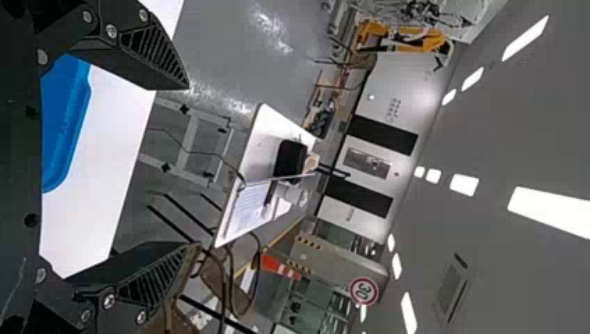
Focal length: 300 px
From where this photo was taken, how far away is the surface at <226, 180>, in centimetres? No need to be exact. 270 centimetres
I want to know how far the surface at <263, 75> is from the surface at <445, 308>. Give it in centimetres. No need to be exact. 363 centimetres
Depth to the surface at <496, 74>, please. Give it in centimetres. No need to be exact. 545 centimetres
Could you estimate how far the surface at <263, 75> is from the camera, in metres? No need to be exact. 2.83 metres
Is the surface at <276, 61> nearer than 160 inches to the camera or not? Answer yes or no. yes
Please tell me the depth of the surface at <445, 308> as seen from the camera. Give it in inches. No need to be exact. 151 inches
